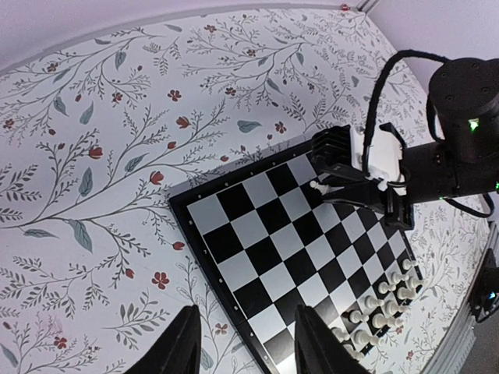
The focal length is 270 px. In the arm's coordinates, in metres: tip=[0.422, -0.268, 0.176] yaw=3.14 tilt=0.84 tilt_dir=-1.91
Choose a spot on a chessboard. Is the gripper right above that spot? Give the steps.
Chessboard: at (276, 249)
Where the gripper would land: (188, 289)
Error right in the image: about 0.088 m
Error up in the image: about 0.042 m
Image right, in the arm's axes = (cos(yaw), sin(yaw)) = (cos(3.14), sin(3.14)) = (-1.000, 0.002)
Image up, in the arm's axes = (-sin(yaw), cos(yaw)) = (-0.002, -1.000)
Move = error right * image right + error up * image up = 0.088 * (-1.000, 0.002) + 0.042 * (-0.002, -1.000) = (-0.088, -0.042) m
Target = tip + move = (0.422, -0.268) + (-0.088, -0.042) = (0.334, -0.310) m
Distance to move = sqrt((-0.088)^2 + (-0.042)^2) = 0.098 m
Lined up (within 0.02 m)? 0.098 >= 0.02, so no
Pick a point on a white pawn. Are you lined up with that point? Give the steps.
White pawn: at (357, 317)
Where the gripper would land: (188, 289)
Error right in the image: about 0.194 m
Error up in the image: about -0.044 m
Image right, in the arm's axes = (cos(yaw), sin(yaw)) = (cos(3.14), sin(3.14)) = (-1.000, 0.002)
Image up, in the arm's axes = (-sin(yaw), cos(yaw)) = (-0.002, -1.000)
Move = error right * image right + error up * image up = 0.194 * (-1.000, 0.002) + (-0.044) * (-0.002, -1.000) = (-0.194, 0.044) m
Target = tip + move = (0.422, -0.268) + (-0.194, 0.044) = (0.228, -0.224) m
Distance to move = sqrt((-0.194)^2 + 0.044^2) = 0.199 m
Lined up (within 0.02 m)? 0.199 >= 0.02, so no
